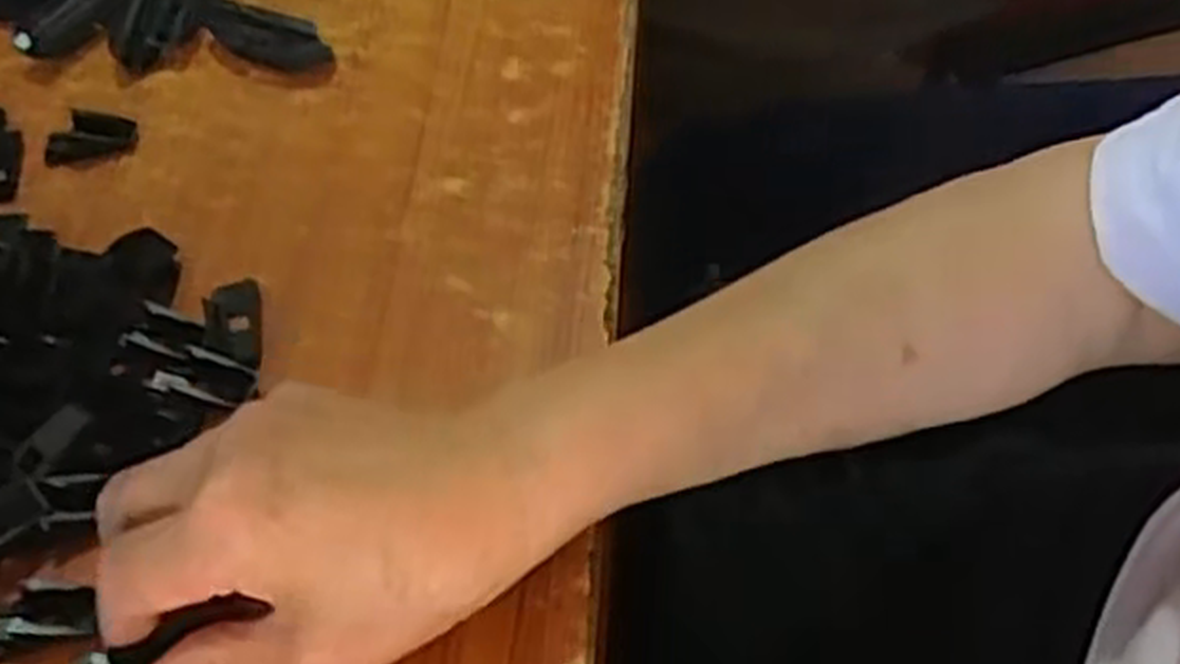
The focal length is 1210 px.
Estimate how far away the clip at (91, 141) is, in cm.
53.2
